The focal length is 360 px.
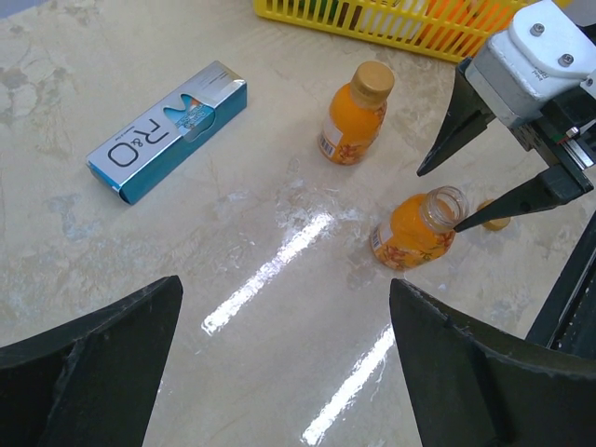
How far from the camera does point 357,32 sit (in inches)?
20.12

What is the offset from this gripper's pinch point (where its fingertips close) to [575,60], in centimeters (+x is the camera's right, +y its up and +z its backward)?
(13.3, 10.0, -1.7)

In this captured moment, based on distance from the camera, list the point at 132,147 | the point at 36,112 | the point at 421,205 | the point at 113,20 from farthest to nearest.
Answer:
the point at 113,20
the point at 36,112
the point at 132,147
the point at 421,205

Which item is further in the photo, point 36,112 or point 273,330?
point 36,112

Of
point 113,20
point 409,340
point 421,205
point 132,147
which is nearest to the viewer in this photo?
point 409,340

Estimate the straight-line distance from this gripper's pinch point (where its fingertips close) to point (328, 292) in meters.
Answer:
0.241

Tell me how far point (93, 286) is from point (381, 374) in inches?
11.46

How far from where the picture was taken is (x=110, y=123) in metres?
0.405

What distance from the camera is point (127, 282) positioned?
0.346 m

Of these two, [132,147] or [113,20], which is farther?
[113,20]

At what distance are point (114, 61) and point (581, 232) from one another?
64.2 cm

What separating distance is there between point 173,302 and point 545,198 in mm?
222

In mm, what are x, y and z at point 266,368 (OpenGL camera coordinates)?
(-35, -134, -343)

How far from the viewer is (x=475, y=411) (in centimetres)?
7.8

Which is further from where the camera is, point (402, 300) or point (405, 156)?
point (405, 156)

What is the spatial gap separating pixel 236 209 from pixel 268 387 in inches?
7.25

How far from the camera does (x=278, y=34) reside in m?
0.507

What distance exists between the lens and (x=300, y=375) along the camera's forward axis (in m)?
0.346

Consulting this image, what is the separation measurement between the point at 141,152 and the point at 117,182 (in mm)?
38

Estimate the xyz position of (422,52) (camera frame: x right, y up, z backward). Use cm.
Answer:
(17.6, 25.9, -53.7)

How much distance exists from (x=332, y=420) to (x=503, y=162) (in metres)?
0.405

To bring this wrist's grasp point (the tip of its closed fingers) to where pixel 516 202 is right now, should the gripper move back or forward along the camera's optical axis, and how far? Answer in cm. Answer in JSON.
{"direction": "forward", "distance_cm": 10.1}

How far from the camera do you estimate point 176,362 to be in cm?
32.9

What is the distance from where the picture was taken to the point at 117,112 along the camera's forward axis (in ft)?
1.350

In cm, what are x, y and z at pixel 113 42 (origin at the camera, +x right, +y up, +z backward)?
(-23.8, 22.9, -44.7)

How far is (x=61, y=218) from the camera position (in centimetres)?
35.6

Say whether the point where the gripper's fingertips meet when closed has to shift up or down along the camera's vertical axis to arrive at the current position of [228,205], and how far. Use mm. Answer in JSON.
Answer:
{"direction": "up", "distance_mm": 47}
